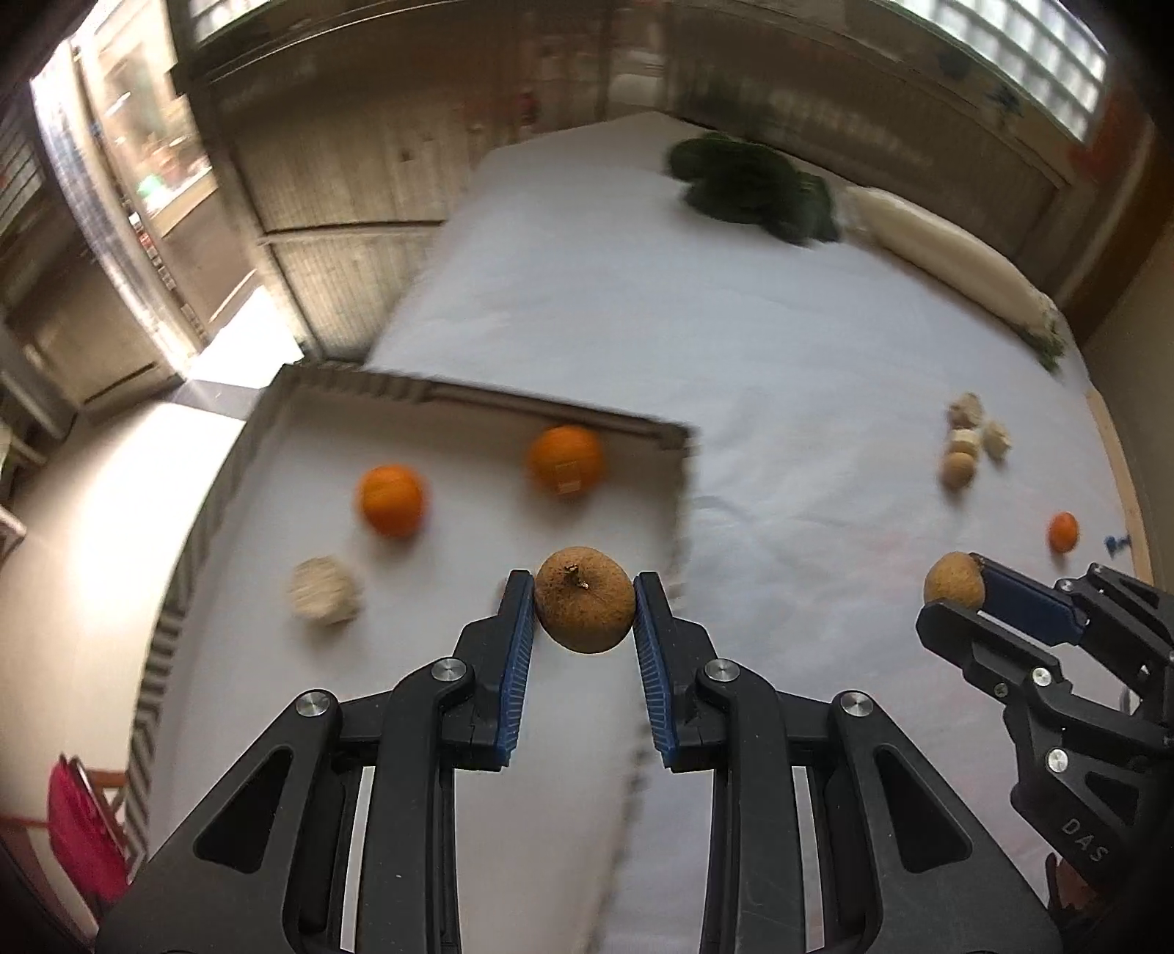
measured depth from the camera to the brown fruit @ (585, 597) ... 107 mm
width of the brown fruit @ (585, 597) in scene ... 25 mm
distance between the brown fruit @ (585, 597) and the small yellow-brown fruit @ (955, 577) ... 120 mm
